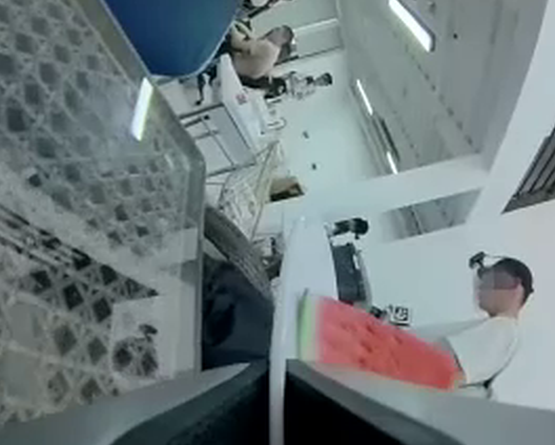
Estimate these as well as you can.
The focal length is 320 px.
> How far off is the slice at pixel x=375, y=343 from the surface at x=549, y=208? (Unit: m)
4.238 m
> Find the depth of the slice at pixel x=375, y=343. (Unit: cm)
13.1 cm
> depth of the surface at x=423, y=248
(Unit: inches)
127.2 in
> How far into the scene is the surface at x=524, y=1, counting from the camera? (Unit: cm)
136.3 cm
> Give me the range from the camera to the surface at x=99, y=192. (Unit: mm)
339 mm
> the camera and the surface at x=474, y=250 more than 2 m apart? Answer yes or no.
Yes
